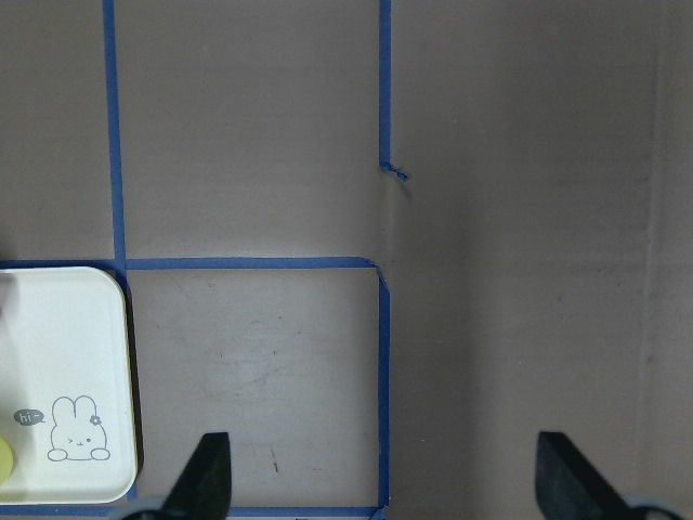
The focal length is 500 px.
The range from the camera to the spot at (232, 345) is 46.6 centimeters.
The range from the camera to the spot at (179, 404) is 47.2 centimeters.
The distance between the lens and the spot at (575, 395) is 46.7 centimeters.
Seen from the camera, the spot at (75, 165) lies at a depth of 45.0 centimeters.
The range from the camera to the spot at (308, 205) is 45.2 centimeters.
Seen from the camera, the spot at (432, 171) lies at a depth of 44.7 centimeters.
